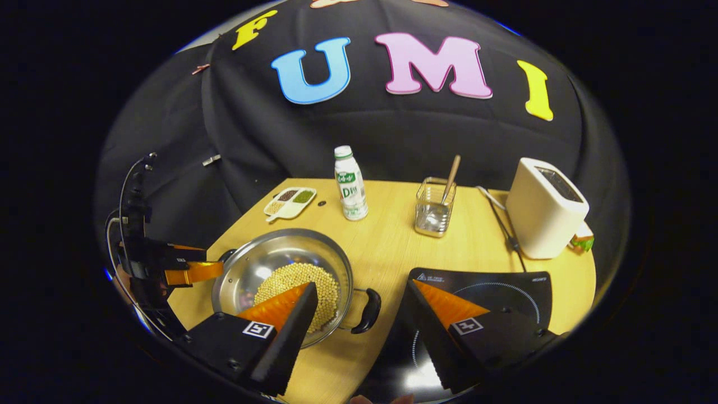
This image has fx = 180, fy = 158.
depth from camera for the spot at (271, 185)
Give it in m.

0.824 metres.

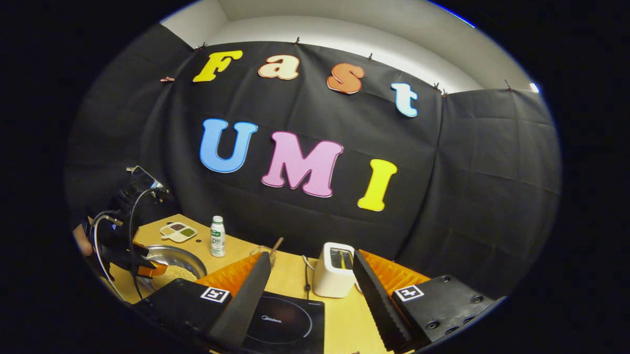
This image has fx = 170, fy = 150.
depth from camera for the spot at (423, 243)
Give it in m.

0.831 metres.

